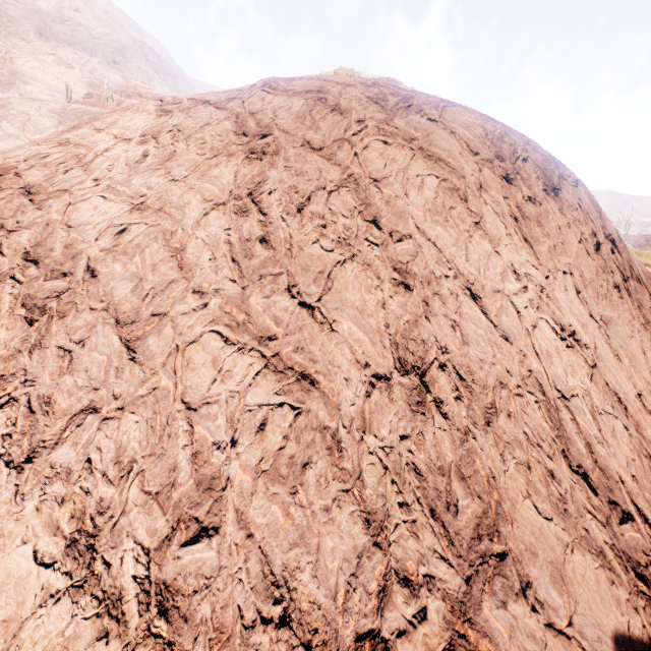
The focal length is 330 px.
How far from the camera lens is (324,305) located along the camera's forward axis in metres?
3.97

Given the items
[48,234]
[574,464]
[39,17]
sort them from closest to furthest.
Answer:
[574,464]
[48,234]
[39,17]

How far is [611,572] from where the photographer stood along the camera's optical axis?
3.09 meters

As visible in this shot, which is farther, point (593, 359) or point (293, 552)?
point (593, 359)

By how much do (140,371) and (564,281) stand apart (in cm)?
576

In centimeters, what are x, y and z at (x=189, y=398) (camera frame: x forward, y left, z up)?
(319, 133, -71)

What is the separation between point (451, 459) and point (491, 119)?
6388mm

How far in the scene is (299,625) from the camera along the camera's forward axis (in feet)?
7.75

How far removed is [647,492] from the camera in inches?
148

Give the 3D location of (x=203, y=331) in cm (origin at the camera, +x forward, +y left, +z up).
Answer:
(365, 136, -6)

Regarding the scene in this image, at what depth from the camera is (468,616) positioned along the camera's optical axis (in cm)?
255

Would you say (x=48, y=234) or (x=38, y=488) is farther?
(x=48, y=234)

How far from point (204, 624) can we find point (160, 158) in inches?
257

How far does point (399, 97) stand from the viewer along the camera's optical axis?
20.8 ft

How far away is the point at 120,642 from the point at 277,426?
1.75 m

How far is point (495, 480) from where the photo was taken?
10.6 ft

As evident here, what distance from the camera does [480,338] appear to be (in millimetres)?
4047

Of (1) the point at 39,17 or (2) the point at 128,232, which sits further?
(1) the point at 39,17

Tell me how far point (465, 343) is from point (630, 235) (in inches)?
3306

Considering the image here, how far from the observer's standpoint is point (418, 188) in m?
5.13

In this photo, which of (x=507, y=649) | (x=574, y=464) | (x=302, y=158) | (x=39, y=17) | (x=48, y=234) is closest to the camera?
(x=507, y=649)

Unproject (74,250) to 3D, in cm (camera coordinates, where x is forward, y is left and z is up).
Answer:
(421, 324, 97)

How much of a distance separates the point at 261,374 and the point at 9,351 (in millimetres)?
2539
